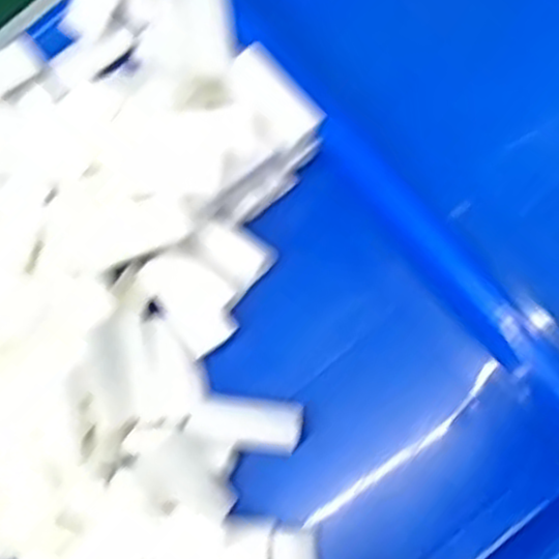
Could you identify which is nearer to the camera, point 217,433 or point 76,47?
point 217,433

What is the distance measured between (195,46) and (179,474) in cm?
18.3

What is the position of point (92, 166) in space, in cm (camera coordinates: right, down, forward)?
(-8.3, -5.1, 37.3)

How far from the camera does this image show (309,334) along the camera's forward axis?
1.163 feet

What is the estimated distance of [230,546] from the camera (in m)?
0.33

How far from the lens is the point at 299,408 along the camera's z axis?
34.5 cm

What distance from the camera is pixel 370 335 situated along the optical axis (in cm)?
35.2

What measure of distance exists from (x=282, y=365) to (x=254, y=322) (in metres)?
0.02

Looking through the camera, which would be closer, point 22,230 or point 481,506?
point 481,506

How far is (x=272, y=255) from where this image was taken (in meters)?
0.36

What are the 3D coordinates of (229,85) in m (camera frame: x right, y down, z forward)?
(-0.021, -0.082, 0.345)

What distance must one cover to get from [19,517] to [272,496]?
0.10 metres

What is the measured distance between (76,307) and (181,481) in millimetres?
83

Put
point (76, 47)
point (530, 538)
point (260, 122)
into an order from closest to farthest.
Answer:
point (530, 538), point (260, 122), point (76, 47)

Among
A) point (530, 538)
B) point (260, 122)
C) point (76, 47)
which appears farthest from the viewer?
point (76, 47)

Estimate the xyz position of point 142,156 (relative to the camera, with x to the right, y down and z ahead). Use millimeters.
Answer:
(-56, -51, 343)

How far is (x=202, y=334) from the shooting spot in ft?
1.15

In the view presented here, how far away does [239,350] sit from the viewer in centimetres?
35.2

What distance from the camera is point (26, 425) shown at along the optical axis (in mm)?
336

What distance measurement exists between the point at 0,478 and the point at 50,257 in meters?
0.09

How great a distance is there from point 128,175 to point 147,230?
0.03m

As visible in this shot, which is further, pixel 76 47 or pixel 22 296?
pixel 76 47

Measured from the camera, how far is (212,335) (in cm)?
35.0
